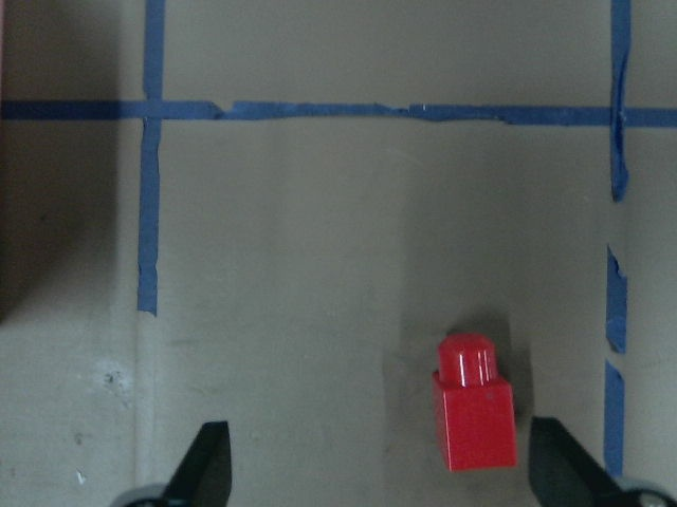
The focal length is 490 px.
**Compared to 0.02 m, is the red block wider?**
yep

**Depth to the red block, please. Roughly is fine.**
The depth of the red block is 0.22 m.

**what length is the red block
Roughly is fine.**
Taking its longest dimension, the red block measures about 0.06 m.

